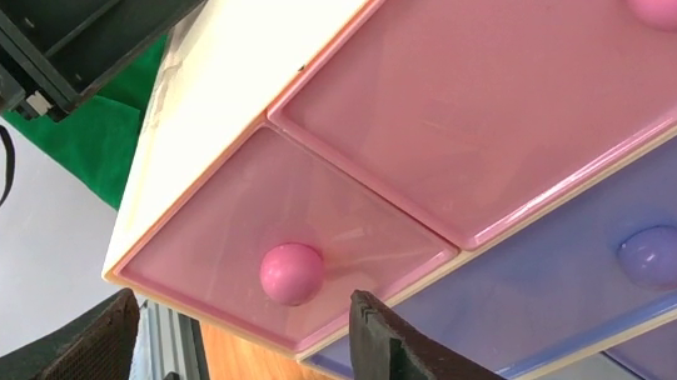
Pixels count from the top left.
### How far is the pink drawer at (x=277, y=198) from the end effector fingertips?
1.2 in.

